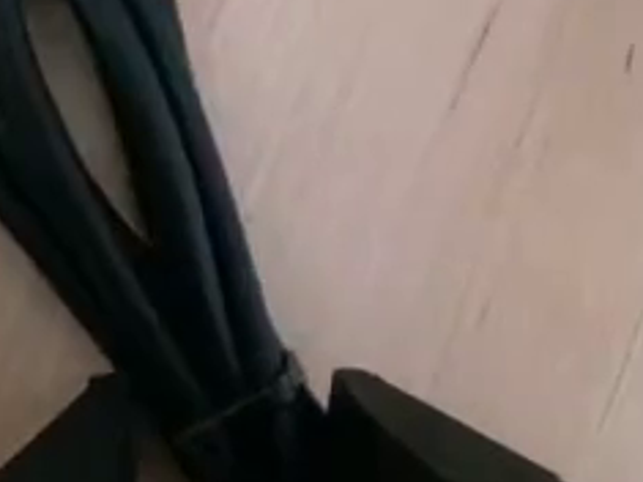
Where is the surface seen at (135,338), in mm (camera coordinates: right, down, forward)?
(-19, 10, 91)

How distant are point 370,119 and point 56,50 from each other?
4.3cm

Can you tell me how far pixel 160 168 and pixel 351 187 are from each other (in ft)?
0.11

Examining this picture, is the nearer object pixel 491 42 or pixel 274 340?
pixel 274 340

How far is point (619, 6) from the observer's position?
136mm

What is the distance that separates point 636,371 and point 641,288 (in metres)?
0.01

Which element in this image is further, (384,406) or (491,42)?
(491,42)

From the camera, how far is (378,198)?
0.12 m

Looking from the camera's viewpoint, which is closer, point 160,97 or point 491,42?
point 160,97

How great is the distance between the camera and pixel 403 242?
121mm

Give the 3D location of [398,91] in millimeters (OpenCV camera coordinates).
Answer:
(9, -19, 121)

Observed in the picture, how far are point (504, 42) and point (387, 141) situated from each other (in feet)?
0.07

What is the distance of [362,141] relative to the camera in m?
0.12

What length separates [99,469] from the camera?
0.08 meters

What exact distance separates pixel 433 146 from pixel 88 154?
4.8 centimetres

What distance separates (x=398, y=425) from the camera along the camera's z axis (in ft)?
0.30

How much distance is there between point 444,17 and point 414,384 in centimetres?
4.9

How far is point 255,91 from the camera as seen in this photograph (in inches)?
4.43

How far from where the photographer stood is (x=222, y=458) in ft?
0.31

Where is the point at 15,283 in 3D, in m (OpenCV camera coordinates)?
(-0.035, 0.005, 0.097)

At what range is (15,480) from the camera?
0.241 ft
